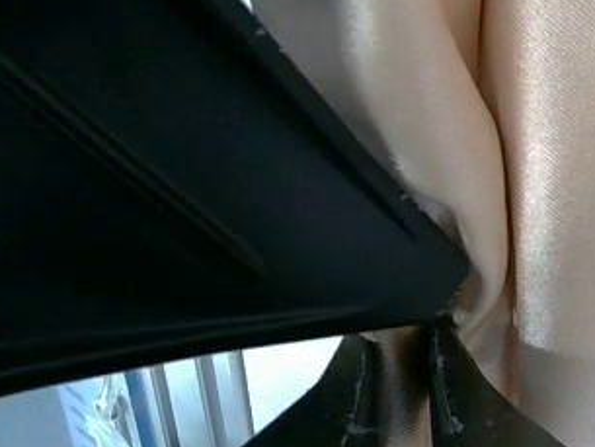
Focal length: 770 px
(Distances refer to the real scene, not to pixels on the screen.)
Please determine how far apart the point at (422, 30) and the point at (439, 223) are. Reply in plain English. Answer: Close to 0.03 meters.
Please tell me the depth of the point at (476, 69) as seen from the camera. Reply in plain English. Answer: I'd say 0.13 meters.
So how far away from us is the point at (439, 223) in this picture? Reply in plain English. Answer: Roughly 0.12 meters from the viewpoint.
